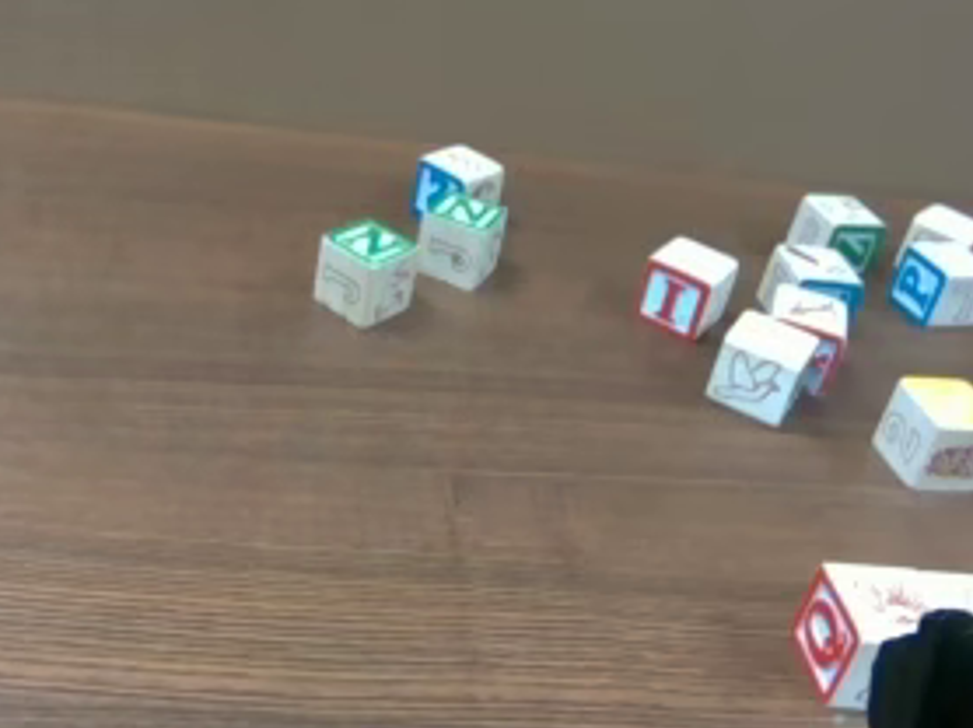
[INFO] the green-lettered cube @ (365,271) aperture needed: 0.037 m.
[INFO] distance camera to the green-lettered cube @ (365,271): 0.448 m.
